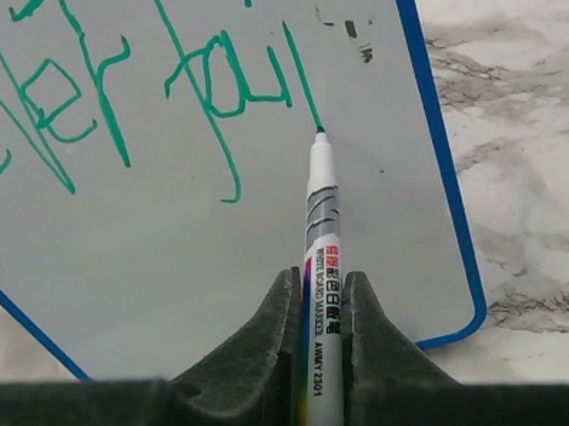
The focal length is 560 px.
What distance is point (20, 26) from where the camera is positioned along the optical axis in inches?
7.33

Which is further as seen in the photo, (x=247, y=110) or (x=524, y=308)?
(x=524, y=308)

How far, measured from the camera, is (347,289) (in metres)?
0.130

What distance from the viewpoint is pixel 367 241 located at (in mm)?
231

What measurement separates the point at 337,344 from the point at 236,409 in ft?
0.173

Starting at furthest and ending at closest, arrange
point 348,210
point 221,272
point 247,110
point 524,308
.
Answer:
point 524,308
point 221,272
point 348,210
point 247,110

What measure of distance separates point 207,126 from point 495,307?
18.3 centimetres

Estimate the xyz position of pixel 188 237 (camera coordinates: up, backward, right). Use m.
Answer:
(-0.010, -0.237, -0.039)

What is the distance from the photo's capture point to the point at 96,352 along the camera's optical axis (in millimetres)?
285

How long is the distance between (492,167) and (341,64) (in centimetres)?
17.7

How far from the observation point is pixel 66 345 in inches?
11.19

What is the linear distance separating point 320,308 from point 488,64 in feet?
0.954

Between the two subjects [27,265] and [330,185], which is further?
[27,265]

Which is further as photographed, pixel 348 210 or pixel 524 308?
pixel 524 308

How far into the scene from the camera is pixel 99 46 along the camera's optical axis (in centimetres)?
18.8

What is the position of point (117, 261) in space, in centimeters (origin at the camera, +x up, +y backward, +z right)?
(-2.1, -24.8, -7.0)

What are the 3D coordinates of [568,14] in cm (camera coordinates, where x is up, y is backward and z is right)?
(13.3, -35.2, 19.0)

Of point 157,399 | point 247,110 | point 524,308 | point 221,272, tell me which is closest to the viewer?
point 157,399

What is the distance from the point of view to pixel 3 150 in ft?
0.712

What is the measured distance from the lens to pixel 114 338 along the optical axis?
27.9cm

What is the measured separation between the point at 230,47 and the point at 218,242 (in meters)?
0.085

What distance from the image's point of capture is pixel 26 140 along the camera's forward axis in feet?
0.700

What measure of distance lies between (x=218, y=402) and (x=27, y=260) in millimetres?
207
